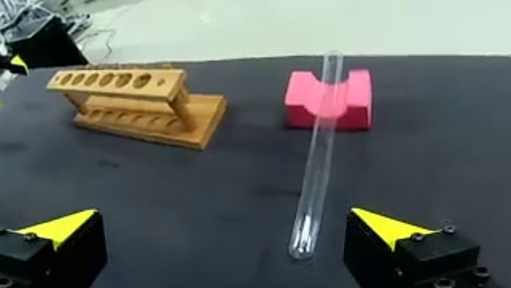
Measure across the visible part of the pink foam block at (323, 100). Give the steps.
True size ≈ 7.9 cm
Edge pixels: (285, 100), (370, 100)
Size in the image = 370 − 285 = 85 px
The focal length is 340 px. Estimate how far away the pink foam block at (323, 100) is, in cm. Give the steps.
Distance = focal length × true size / size in the image = 340 × 7.9 / 85 = 31.6 cm
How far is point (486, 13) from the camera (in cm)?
142.5
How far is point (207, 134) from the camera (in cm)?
36.3
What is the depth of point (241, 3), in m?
2.28
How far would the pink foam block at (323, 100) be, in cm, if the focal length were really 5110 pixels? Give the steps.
Distance = focal length × true size / size in the image = 5110 × 7.9 / 85 = 474.9 cm
